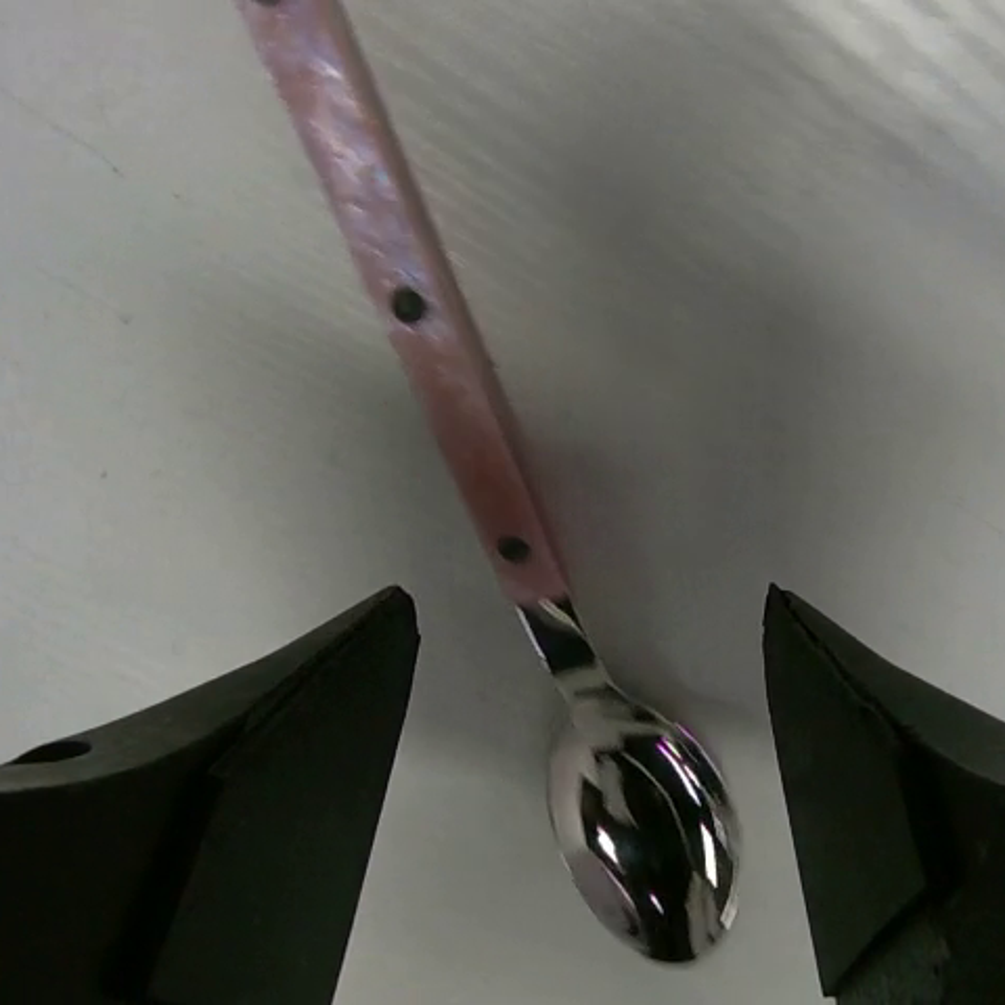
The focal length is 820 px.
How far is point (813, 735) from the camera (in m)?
0.11
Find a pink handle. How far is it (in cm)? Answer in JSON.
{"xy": [308, 47], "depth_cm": 11.4}
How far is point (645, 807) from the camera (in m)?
0.17
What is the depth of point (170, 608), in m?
0.17
